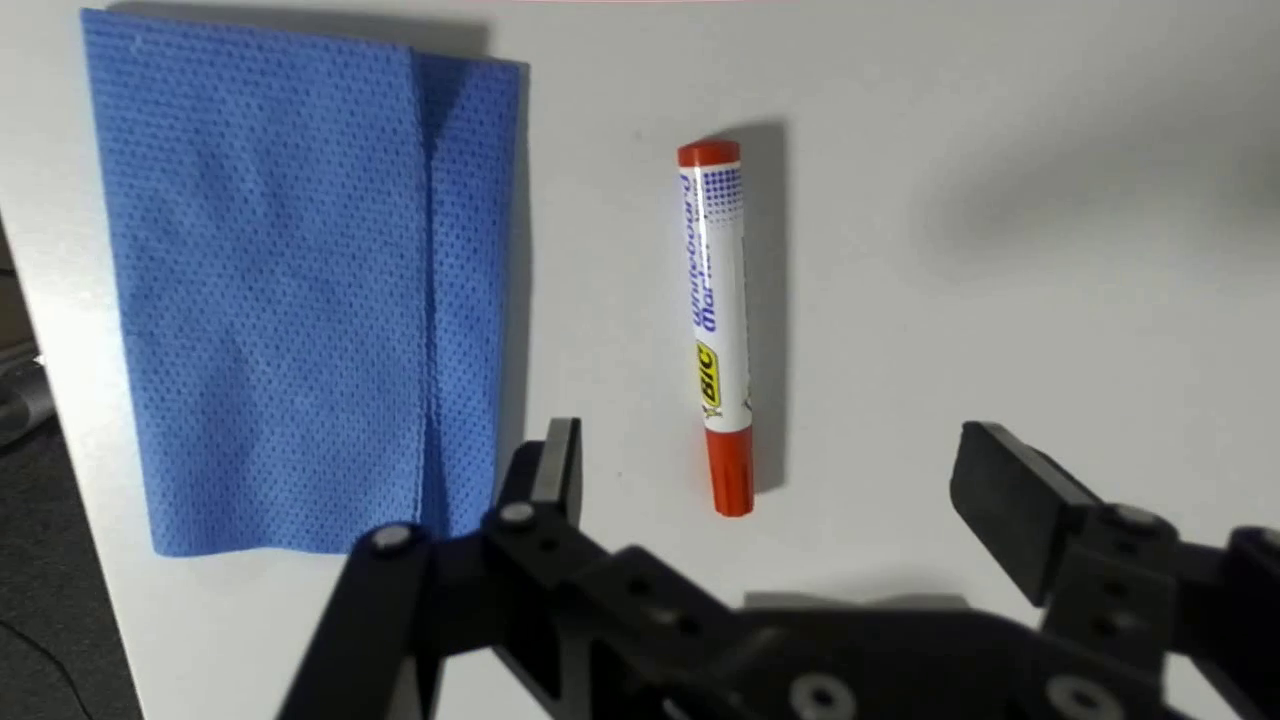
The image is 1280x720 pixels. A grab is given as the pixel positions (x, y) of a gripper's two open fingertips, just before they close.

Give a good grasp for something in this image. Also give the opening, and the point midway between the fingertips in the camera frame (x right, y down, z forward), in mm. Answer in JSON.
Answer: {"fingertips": [[663, 345], [776, 332]], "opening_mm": 40, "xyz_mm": [28, -9, 260]}

